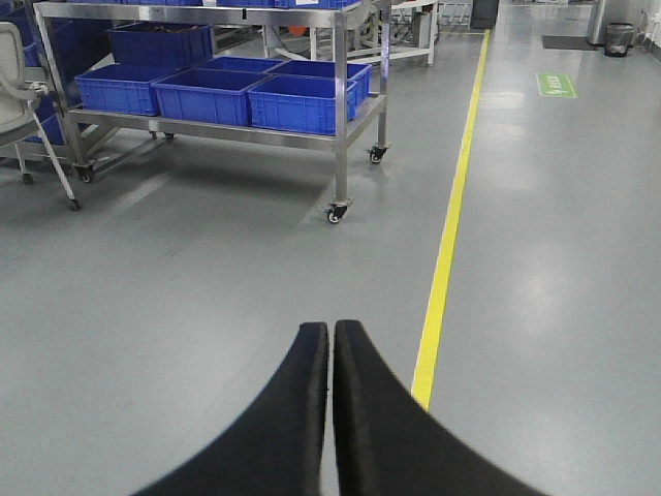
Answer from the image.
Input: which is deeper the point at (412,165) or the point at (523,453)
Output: the point at (412,165)
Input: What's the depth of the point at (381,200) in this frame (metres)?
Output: 2.42 meters
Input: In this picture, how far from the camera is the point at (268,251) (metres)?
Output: 2.05 meters
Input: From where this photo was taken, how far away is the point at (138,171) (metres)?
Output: 2.77 meters
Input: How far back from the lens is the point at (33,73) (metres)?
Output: 2.44 meters
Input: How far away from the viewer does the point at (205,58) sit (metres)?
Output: 2.75 meters
